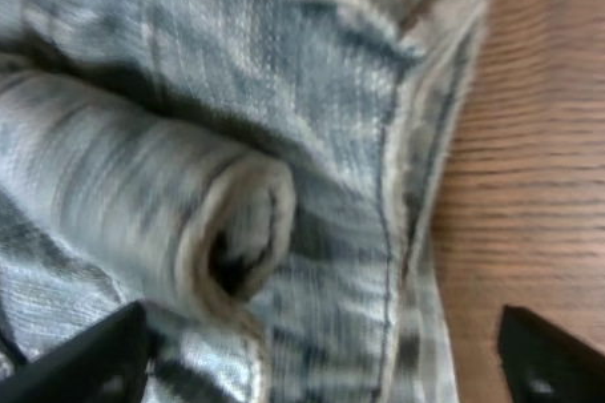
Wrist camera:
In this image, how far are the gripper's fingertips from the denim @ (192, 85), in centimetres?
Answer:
~6.2cm
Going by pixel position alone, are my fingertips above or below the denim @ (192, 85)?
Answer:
below
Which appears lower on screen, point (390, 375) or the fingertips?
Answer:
point (390, 375)
